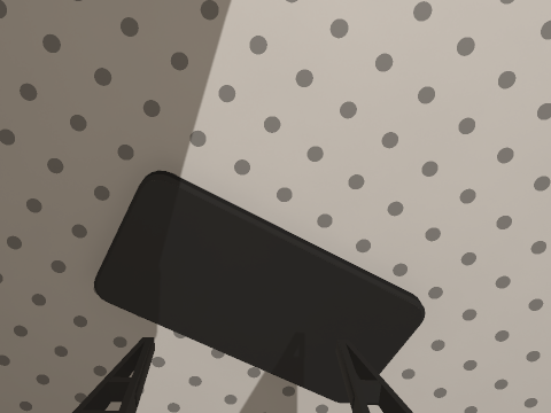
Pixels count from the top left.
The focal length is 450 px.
- left or right from the gripper to the spot at [289, 314]: right
- left-right and up-down from the gripper axis to the spot at [184, 243]: left 1 inch, then up 1 inch
- depth at the phone at [250, 287]: 8 inches
